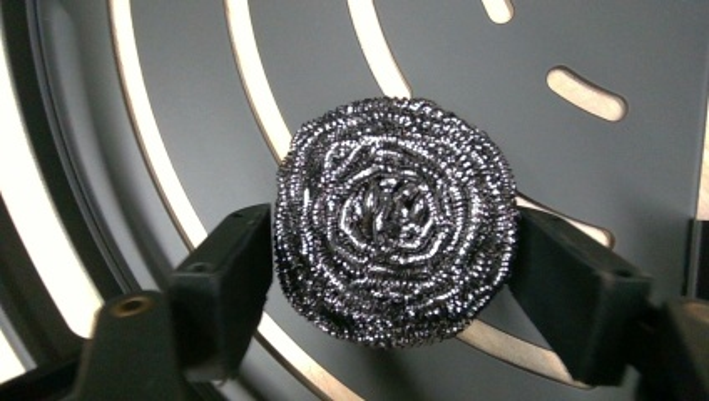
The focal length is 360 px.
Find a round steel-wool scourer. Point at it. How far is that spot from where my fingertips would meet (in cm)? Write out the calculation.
Where the fingertips would meet: pixel (382, 228), depth ≈ 11.2 cm
Round steel-wool scourer: pixel (397, 213), depth ≈ 6.8 cm
Ahead = object depth - fingertip depth = 6.8 - 11.2 = -4.4 cm
Right of the fingertips ≈ -0.1 cm
Down from the fingertips ≈ -0.6 cm
Total distance = sqrt(ahead^2 + right^2 + down^2) = sqrt((-4.4)^2 + (-0.1)^2 + (-0.6)^2) = 4.4 cm
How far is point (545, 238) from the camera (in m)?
0.075
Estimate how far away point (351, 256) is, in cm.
7.0
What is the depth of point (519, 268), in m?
0.084
